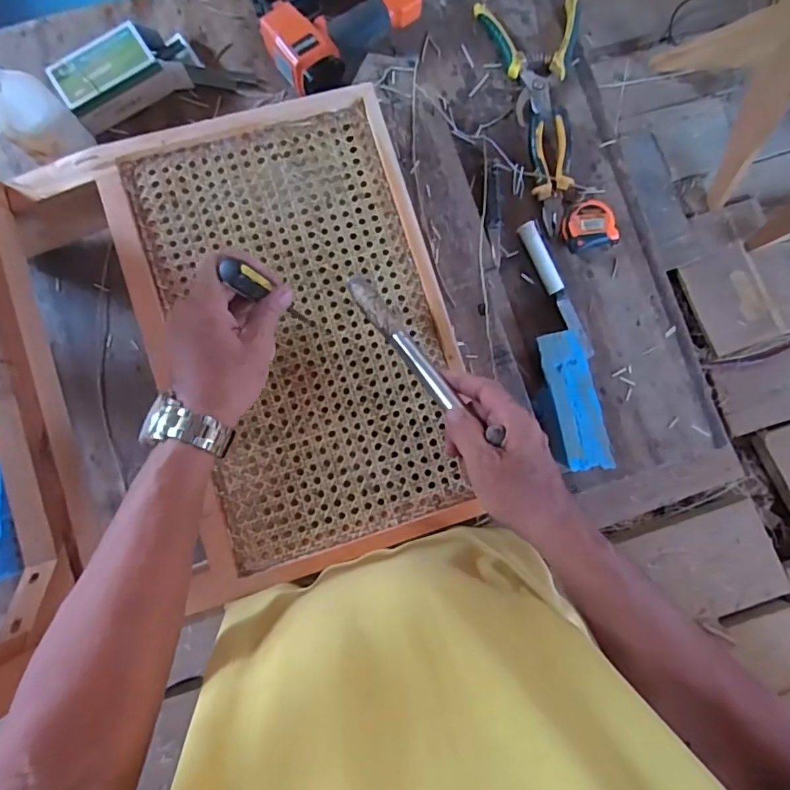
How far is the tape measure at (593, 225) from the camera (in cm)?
66.3
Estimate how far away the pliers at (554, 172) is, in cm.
67.3
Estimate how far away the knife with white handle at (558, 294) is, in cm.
66.8
